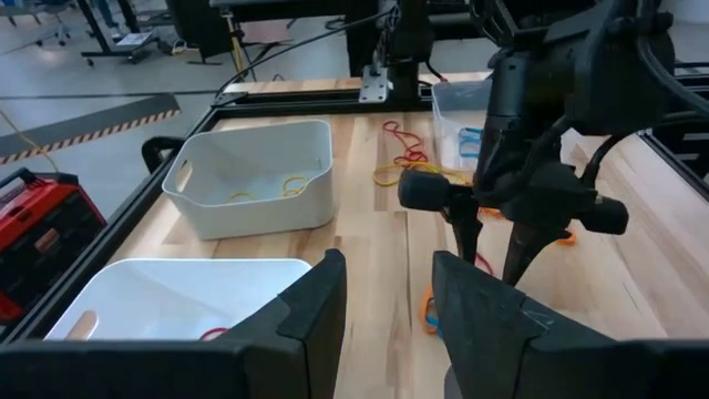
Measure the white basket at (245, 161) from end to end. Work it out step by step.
True span ≈ 19.2 cm
Edge pixels: (164, 191), (332, 171)
Span in pixels = √((332 - 164)² + (191 - 171)²) = 169 px
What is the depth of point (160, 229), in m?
0.469
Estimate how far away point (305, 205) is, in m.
0.417
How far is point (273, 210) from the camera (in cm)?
41.6
